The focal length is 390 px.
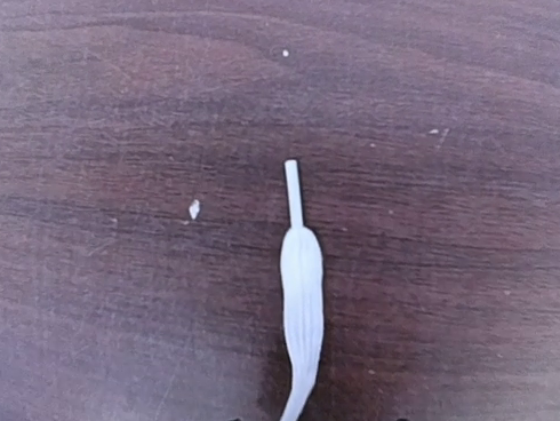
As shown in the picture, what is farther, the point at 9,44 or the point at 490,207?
the point at 9,44

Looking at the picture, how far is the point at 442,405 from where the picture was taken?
98 millimetres

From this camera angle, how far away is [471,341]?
0.098 metres

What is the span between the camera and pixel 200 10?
11.5cm

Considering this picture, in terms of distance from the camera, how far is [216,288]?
0.353 feet

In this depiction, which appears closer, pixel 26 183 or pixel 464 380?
pixel 464 380

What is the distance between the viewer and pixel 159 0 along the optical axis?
11.7 cm

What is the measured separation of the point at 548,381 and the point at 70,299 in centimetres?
15.7

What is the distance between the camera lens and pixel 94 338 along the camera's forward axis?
4.38 inches

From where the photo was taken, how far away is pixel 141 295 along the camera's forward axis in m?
0.110

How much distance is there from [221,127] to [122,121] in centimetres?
3.3

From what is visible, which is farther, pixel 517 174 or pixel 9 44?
pixel 9 44

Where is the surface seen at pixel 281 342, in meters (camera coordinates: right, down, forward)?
(0.000, 0.037, 0.104)

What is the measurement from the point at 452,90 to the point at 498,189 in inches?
1.27

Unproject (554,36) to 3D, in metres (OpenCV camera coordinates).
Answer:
(0.093, -0.062, 0.101)

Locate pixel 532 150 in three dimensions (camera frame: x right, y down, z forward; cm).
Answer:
(7.6, -1.9, 10.0)

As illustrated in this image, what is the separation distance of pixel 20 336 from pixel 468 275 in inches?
5.99

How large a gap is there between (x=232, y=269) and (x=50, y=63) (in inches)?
4.03

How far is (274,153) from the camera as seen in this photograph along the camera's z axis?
108 mm

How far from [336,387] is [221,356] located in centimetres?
3.4

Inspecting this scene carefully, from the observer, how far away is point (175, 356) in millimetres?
108
